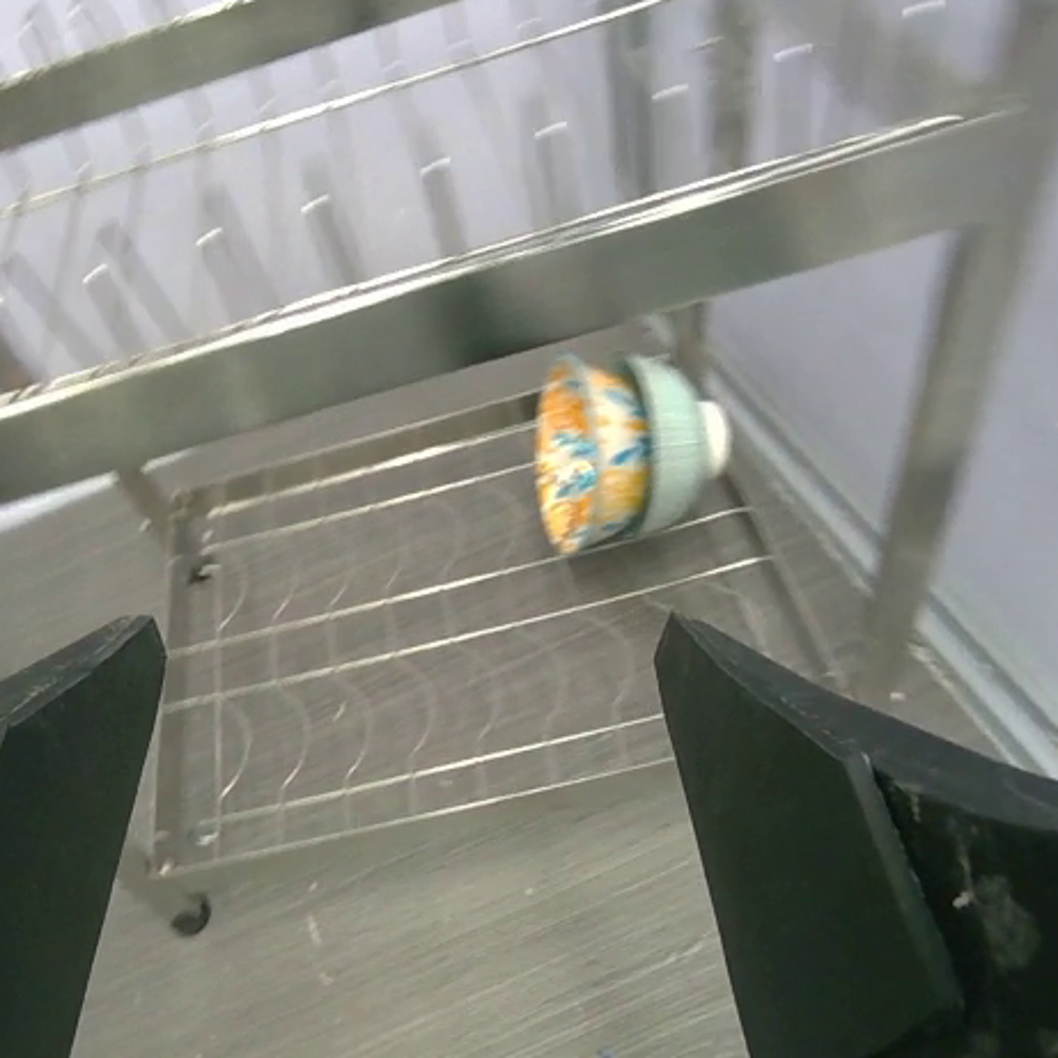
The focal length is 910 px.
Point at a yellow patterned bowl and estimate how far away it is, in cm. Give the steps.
Position in the image: (593, 439)
Endpoints: (592, 368), (592, 545)
Size in pixels = 545 - 368 = 177 px
True size ~ 10.9 cm
Distance from the camera = focal length * true size / size in pixels = 910 * 10.9 / 177 = 56.0 cm
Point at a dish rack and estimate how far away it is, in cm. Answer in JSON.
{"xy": [76, 285], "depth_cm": 69.4}
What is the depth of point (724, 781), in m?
0.120
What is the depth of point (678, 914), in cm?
45.8
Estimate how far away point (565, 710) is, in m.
0.546
